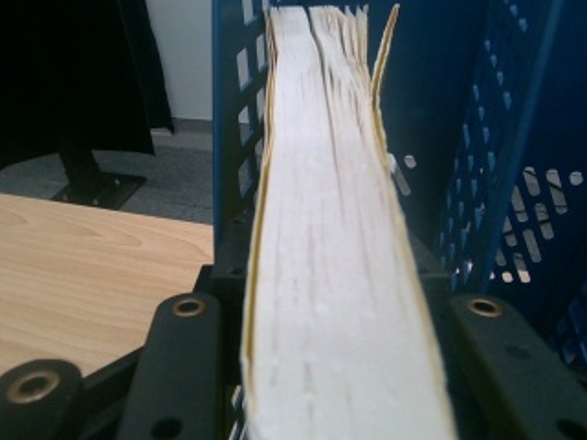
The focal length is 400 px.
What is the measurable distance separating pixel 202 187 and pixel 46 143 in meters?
0.602

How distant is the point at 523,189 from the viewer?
218mm

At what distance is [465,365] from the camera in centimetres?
6.6

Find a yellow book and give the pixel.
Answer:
(331, 228)

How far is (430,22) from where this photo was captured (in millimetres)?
183

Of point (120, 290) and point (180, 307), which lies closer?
point (180, 307)

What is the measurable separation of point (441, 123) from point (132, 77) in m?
1.267

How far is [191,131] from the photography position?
1.903 m

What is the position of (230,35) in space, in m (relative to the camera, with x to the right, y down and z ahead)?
(-0.019, -0.056, 0.120)

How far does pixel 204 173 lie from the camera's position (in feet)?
5.458

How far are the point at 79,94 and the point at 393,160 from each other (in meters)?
1.404

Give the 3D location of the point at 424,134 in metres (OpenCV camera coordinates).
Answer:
(0.069, -0.045, 0.212)

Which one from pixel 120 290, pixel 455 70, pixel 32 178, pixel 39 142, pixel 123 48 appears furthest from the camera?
pixel 32 178

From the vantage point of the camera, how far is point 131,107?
1.319 m

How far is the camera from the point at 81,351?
0.957 ft

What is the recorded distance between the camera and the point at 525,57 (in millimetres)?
103

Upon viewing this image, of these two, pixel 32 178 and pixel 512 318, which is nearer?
pixel 512 318

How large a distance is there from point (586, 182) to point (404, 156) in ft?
0.298
